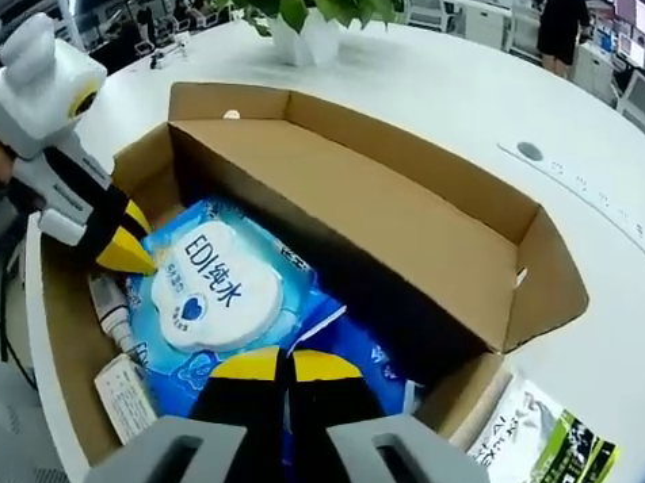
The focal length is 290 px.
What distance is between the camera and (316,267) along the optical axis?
0.152 m

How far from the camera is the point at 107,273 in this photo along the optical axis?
190 mm

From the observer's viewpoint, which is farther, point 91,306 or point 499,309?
point 91,306

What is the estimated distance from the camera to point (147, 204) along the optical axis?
0.791ft

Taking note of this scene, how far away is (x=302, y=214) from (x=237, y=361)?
0.074 meters

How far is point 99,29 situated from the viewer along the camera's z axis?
10.519ft

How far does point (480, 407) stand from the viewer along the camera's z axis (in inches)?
5.62

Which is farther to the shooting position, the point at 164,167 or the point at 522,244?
the point at 164,167

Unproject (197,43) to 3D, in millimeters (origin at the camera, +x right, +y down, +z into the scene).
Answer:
(-517, -856, 926)

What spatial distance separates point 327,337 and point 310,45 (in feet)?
1.797

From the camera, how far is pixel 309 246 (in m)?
0.147

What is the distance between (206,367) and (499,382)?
0.604 feet

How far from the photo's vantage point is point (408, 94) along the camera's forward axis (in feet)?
1.289

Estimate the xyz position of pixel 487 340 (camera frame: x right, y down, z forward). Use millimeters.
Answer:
(62, 37, 88)

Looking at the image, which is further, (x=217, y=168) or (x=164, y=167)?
(x=164, y=167)

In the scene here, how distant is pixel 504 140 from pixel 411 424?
0.379m

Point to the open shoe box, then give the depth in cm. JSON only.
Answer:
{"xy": [393, 229], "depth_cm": 14.4}

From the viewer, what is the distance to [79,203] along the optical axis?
133 mm
